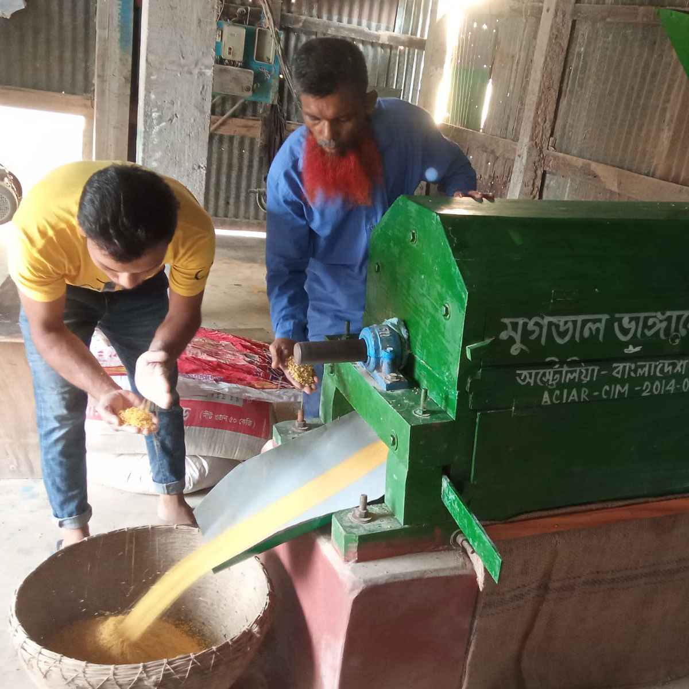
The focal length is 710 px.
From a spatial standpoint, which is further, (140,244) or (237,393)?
(237,393)

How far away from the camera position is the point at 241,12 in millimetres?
5930

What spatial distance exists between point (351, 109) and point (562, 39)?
2.62m

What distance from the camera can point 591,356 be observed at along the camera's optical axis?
1407 mm

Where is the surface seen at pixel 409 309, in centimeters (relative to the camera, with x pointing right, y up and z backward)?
(14, 7, -149)

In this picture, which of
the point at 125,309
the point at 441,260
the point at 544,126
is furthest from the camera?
the point at 544,126

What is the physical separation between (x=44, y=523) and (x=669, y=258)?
212cm

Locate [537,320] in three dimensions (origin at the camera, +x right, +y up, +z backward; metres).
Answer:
(0.36, 0.04, -1.33)

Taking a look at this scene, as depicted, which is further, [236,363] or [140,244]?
[236,363]

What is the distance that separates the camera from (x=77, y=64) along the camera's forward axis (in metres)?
6.07

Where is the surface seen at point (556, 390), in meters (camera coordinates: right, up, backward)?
(0.42, -0.09, -1.40)

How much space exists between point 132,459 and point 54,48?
473 cm

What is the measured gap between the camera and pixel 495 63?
5.23 m

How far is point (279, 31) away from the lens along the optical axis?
619 cm

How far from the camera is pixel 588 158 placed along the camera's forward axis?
4008 millimetres

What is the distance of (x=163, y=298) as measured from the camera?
2.19 meters

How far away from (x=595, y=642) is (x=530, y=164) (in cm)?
341

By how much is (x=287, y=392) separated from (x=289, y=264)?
0.65 metres

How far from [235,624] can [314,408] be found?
0.85 meters

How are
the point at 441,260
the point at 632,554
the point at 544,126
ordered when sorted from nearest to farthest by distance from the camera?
the point at 441,260 → the point at 632,554 → the point at 544,126

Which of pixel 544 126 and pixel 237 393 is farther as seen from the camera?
pixel 544 126

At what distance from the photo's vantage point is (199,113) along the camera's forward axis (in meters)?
2.74

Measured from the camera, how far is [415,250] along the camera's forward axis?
1445 millimetres
